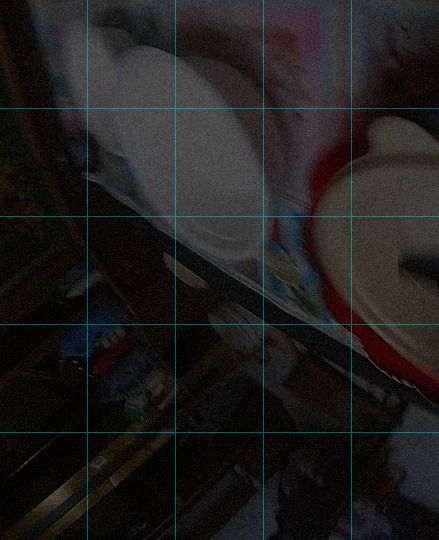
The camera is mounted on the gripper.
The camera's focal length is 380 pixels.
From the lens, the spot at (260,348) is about 251 centimeters away.
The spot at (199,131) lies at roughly 27 centimeters from the camera.
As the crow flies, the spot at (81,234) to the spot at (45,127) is 43 centimeters.
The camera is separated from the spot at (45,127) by 113 centimeters.
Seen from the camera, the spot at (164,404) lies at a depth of 203 centimeters.
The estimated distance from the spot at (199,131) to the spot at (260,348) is 235 centimeters.
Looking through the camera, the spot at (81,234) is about 140 centimeters away.
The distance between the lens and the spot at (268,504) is 406 centimeters.
